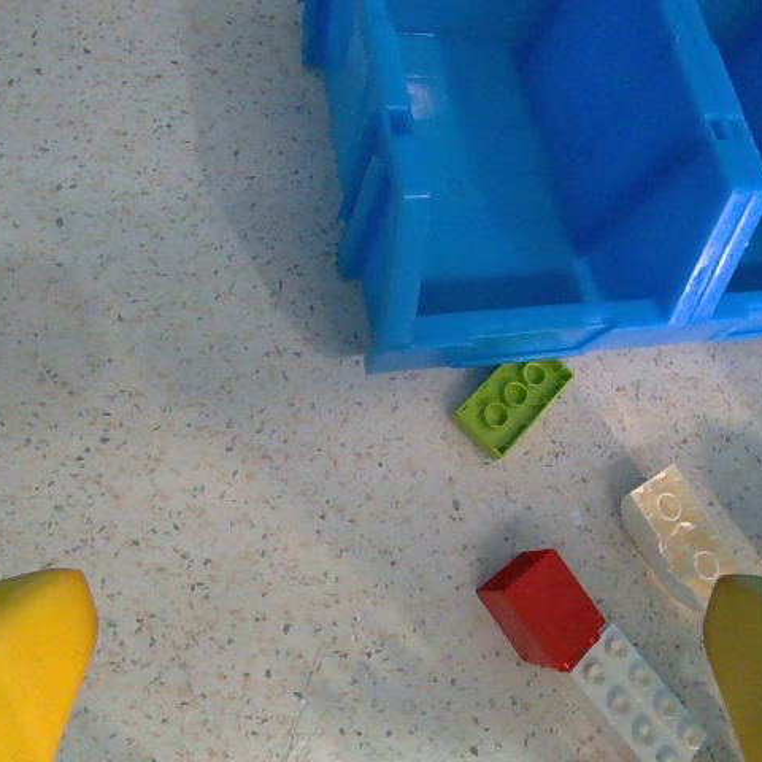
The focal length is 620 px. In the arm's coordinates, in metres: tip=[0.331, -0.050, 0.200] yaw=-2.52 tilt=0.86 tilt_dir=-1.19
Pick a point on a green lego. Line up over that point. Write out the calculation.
Green lego: pixel (513, 404)
Spot straight below the gripper: (283, 609)
Offset right in the image ≈ 0.106 m
Offset up in the image ≈ 0.097 m
Image right, in the arm's axes = (cos(yaw), sin(yaw)) = (cos(-2.52), sin(-2.52)) = (-0.813, -0.582)
Image up, in the arm's axes = (-sin(yaw), cos(yaw)) = (0.582, -0.813)
Move = offset right × image right + offset up × image up = 0.106 × (-0.813, -0.582) + 0.097 × (0.582, -0.813) = (-0.030, -0.141) m
Goal = tip + move = (0.331, -0.050) + (-0.030, -0.141) = (0.301, -0.191) m
Length of the move = √((-0.030)² + (-0.141)²) = 0.144 m
Lined up already (within 0.02 m)? 0.144 ≥ 0.02, so no
